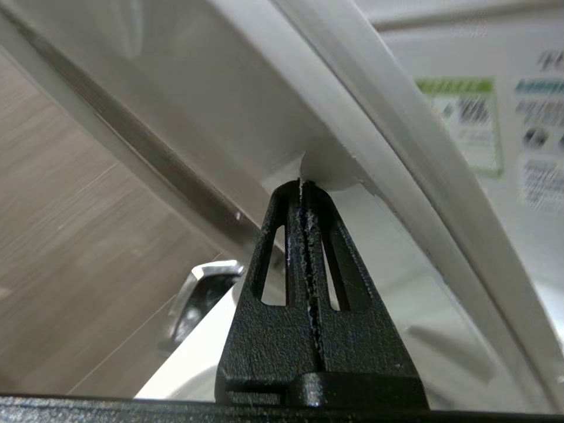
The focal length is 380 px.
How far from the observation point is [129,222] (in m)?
0.76

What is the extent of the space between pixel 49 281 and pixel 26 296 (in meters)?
0.05

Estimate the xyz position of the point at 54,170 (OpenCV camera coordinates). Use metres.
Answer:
(-0.405, -0.074, 0.648)

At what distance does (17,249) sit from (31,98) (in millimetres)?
265

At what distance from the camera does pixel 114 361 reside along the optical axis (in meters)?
0.82

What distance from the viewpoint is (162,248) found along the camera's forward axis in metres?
0.82

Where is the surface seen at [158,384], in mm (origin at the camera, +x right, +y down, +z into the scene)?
(-158, 220, 470)

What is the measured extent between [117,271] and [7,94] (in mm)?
377

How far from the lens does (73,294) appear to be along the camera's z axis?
725 millimetres

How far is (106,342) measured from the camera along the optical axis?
79.4 cm

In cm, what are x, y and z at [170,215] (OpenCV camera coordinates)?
(-24.5, 0.9, 81.1)

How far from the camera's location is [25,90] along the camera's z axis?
0.59 metres

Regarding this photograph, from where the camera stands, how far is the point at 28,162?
620 millimetres

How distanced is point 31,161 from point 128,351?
460 millimetres

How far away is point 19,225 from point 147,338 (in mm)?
380

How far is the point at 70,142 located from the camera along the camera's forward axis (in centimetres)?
65.2

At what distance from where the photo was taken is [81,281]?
72.8cm

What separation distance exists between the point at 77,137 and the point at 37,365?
459 mm
